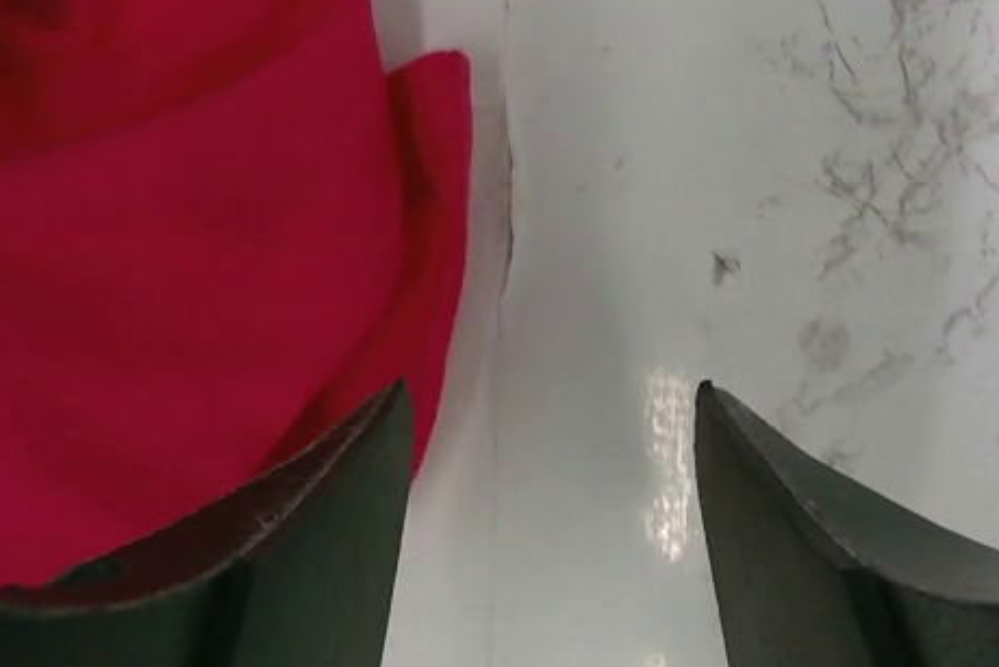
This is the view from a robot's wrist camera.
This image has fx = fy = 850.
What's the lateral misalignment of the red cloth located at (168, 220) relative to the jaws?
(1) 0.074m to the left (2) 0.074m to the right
1

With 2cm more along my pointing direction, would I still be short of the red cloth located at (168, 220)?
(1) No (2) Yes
2

